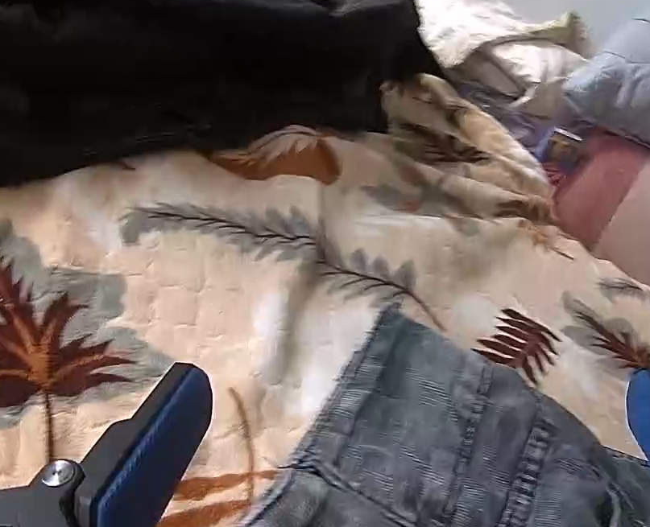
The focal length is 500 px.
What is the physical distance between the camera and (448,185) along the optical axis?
51.8 cm

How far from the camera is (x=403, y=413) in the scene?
22.7 centimetres

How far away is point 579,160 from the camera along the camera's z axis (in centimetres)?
67.3

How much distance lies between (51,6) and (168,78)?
0.382ft

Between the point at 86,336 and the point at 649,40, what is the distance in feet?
2.622

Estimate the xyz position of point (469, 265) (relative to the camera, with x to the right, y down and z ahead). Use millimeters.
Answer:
(126, 3, 418)

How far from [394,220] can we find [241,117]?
16.5 cm

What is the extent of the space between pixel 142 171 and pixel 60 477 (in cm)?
29.8

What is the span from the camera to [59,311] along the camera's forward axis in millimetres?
221

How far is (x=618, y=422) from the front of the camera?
1.088 ft

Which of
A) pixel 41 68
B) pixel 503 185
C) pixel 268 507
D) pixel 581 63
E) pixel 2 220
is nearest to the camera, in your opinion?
pixel 268 507

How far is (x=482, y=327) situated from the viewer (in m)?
0.368

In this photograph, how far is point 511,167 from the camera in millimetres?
640

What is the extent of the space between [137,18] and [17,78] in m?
0.102

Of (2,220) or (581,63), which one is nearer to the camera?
(2,220)

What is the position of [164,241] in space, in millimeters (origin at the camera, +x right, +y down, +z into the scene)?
(-100, -12, 297)

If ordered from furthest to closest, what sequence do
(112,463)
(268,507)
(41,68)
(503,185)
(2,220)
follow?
(503,185)
(41,68)
(2,220)
(268,507)
(112,463)

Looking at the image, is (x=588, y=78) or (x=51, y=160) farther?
(x=588, y=78)

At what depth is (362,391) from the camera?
0.236m

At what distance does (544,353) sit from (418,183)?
217 millimetres

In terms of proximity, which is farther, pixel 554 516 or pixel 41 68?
pixel 41 68

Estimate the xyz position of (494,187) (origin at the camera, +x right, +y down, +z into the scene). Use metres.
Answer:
(0.204, -0.092, 0.570)

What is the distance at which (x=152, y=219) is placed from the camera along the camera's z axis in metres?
0.308
